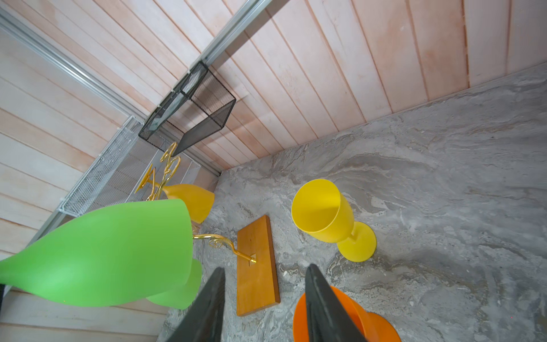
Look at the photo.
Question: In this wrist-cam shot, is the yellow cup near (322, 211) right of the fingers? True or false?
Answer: True.

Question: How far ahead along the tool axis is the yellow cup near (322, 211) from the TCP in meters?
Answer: 0.218 metres.

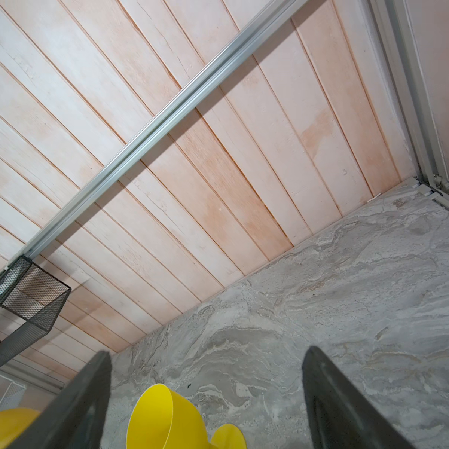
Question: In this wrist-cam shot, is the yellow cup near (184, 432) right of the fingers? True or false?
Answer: False.

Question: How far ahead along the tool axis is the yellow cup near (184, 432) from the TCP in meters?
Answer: 0.105 metres.

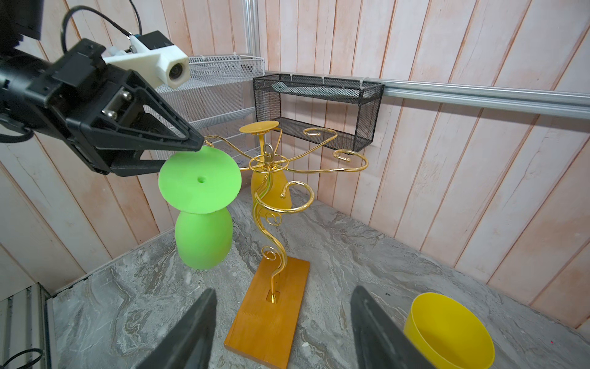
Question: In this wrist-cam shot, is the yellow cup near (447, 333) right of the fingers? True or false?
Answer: True.

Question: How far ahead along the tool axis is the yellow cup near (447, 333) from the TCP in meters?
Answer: 0.112 metres.

